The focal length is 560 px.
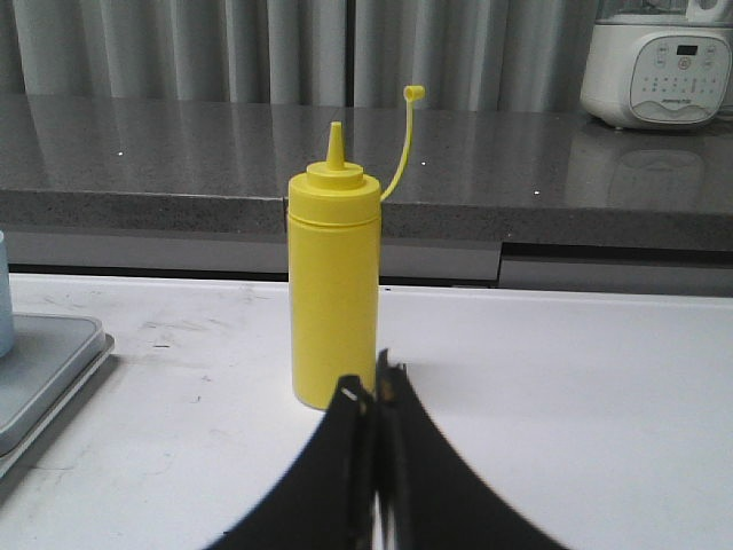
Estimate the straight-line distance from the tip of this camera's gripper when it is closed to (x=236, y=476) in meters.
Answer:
0.27

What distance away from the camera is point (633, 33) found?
86.3 cm

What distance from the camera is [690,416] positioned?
41.4cm

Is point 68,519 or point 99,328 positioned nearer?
point 68,519

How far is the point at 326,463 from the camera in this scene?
0.261 ft

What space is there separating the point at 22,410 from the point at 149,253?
275 millimetres

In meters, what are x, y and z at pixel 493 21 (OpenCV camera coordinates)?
(0.247, -0.456, 1.078)

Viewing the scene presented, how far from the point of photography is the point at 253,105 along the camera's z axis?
1.09 metres

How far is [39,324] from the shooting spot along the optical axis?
440 millimetres

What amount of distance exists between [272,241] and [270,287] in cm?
4.8

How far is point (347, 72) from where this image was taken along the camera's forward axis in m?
1.14

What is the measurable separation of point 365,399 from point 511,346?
42.2 cm

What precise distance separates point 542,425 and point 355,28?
0.91 meters

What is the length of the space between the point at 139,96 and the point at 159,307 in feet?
2.51

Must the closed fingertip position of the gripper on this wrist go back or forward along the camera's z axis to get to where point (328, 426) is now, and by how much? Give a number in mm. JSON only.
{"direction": "back", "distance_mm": 26}

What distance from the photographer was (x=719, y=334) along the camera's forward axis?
1.721ft

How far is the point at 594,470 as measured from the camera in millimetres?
362

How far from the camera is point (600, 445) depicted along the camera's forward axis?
384mm

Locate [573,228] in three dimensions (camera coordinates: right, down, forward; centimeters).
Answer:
(20.8, -3.3, 56.0)

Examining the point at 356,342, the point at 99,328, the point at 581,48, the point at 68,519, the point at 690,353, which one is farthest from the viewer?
the point at 581,48

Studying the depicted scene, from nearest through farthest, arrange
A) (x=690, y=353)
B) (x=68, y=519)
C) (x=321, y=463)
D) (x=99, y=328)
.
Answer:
(x=321, y=463)
(x=68, y=519)
(x=99, y=328)
(x=690, y=353)

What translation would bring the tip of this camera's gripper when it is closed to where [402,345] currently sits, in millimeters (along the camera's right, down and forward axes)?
(32, 42, 377)

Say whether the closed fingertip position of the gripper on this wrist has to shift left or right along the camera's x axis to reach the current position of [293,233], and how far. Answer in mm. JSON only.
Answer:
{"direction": "left", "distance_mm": 47}

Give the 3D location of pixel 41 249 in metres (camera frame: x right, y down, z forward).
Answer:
(-0.342, -0.013, 0.606)

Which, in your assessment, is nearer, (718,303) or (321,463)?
(321,463)

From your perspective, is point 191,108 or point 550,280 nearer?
point 550,280

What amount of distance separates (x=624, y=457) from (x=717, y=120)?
891 millimetres
